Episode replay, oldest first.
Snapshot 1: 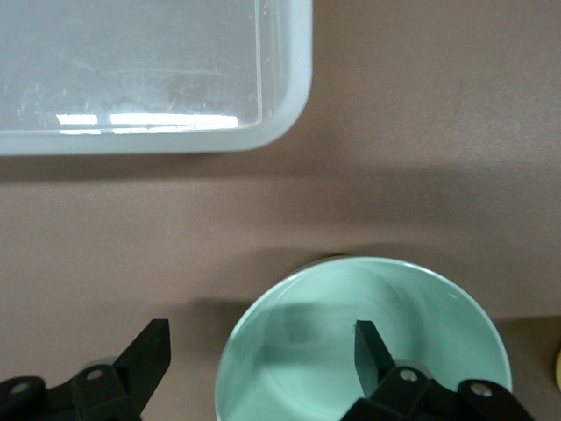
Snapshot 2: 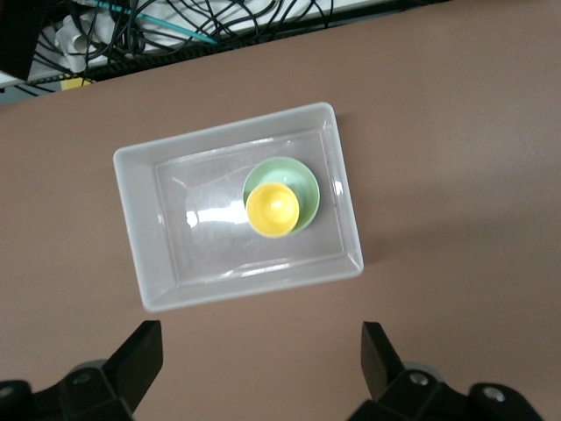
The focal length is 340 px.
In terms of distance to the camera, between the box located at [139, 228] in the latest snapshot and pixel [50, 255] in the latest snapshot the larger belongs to pixel [50, 255] in the latest snapshot.
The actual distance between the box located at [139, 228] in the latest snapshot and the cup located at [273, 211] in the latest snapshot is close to 20.3cm.
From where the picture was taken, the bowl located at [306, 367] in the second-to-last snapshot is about 17.7cm away.
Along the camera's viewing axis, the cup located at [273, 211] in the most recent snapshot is 48.7cm out.
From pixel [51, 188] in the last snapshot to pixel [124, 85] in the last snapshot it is 22.4cm.
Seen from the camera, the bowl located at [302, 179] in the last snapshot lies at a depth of 54.5cm.
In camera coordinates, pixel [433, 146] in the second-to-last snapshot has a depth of 16.4cm.
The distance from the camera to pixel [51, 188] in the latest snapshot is 59.8cm.
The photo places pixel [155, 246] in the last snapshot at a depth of 54.6cm.
